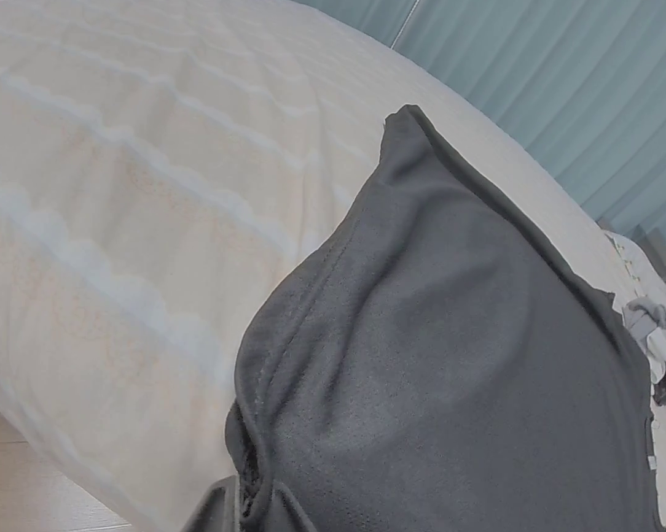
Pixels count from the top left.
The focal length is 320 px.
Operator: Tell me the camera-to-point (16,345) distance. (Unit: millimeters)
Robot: 81 millimeters.
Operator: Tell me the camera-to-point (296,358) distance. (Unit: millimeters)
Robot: 119 millimeters.
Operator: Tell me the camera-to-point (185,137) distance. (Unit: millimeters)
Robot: 184 millimeters.
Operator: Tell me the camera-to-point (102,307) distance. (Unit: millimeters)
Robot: 99 millimeters.
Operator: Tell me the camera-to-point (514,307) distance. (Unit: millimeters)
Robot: 234 millimeters.
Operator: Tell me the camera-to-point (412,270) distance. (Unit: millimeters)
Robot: 189 millimeters.
